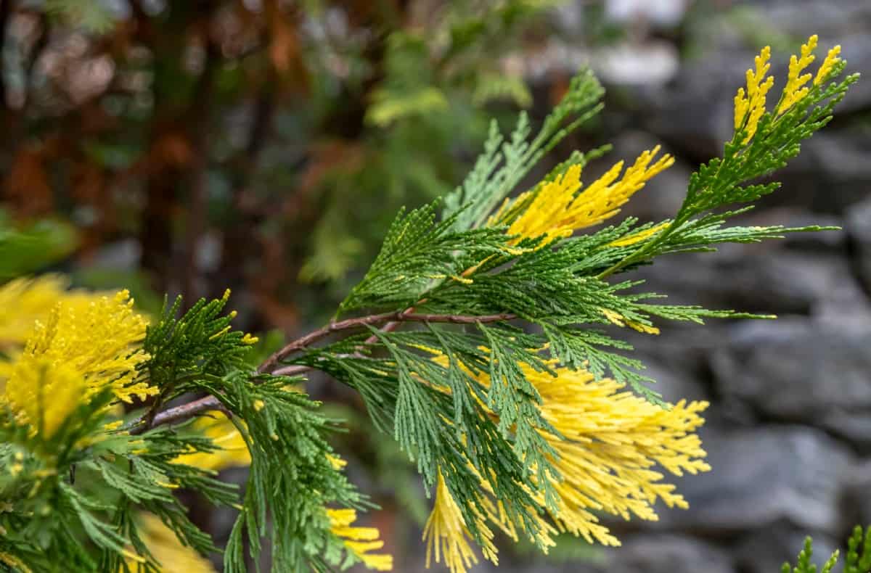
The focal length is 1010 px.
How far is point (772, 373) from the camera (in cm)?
113.7
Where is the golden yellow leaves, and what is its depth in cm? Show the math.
Location: (586, 463)
Opposite edges: (427, 548), (706, 405)
Size in the image = sqrt((706 - 427)^2 + (548 - 405)^2) = 314 px
Real size ≈ 9.1 cm
Depth = focal length * real size / size in the image = 1010 * 9.1 / 314 = 29.3 cm
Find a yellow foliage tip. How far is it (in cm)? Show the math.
Location: (586, 203)
Opposite edges: (508, 233), (673, 157)
Size in the image = sqrt((673 - 508)^2 + (233 - 157)^2) = 182 px
Real size ≈ 5.1 cm
Depth = focal length * real size / size in the image = 1010 * 5.1 / 182 = 28.3 cm
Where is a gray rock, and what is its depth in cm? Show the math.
Location: (765, 481)
Opposite edges: (660, 509), (850, 466)
Size in the image = sqrt((850 - 660)^2 + (509 - 466)^2) = 195 px
Real size ≈ 20.4 cm
Depth = focal length * real size / size in the image = 1010 * 20.4 / 195 = 105.7 cm
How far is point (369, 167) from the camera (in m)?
0.880
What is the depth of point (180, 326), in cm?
25.9
